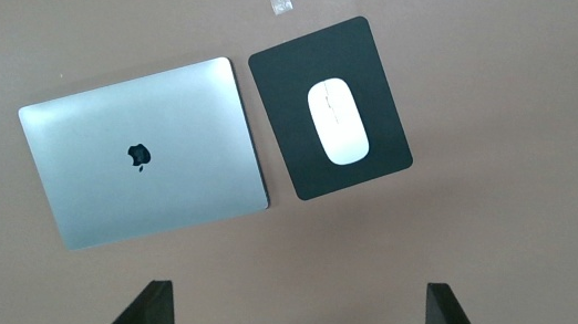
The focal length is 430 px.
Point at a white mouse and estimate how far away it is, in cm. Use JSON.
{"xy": [332, 106], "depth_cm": 56.1}
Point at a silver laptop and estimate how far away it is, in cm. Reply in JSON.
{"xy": [151, 154], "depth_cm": 57.6}
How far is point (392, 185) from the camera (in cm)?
57.5
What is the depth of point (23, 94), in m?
0.584
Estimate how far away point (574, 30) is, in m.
0.529
